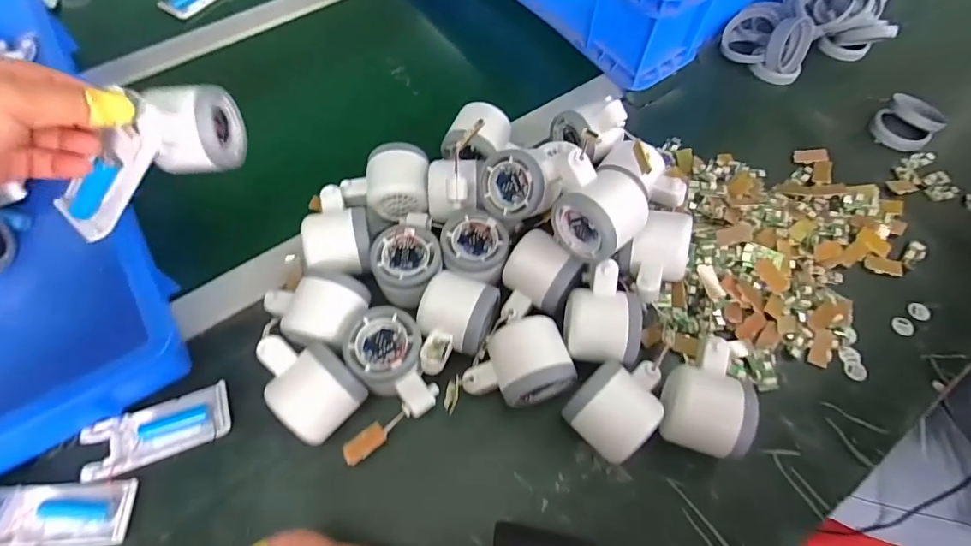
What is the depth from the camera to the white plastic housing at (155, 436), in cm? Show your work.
Opposite edges: (81, 469), (230, 416)
Physical span across the line of sight: about 12.4 cm
Apparent span = sqrt((230 - 81)^2 + (469 - 416)^2) = 158 px
Focal length: about 480 px
Depth = focal length * physical span / apparent span = 480 * 12.4 / 158 = 37.7 cm
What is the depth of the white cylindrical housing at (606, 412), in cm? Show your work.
Opposite edges: (584, 383), (645, 442)
Physical span across the line of sight: about 6.5 cm
Apparent span = sqrt((645 - 584)^2 + (442 - 383)^2) = 85 px
Depth = focal length * physical span / apparent span = 480 * 6.5 / 85 = 36.7 cm
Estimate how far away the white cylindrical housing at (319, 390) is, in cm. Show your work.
Opposite edges: (260, 340), (343, 423)
Physical span across the line of sight: about 9.0 cm
Apparent span = sqrt((343 - 260)^2 + (423 - 340)^2) = 117 px
Depth = focal length * physical span / apparent span = 480 * 9.0 / 117 = 36.9 cm
